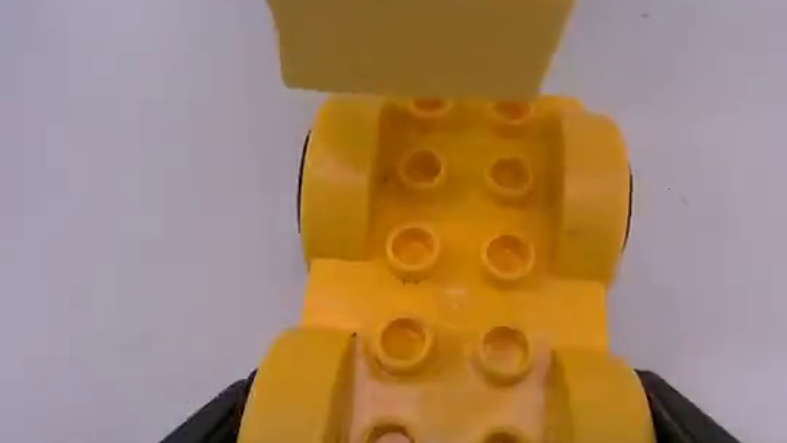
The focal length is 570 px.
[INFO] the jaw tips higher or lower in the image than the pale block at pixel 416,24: lower
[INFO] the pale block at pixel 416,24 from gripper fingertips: 6.3 centimetres
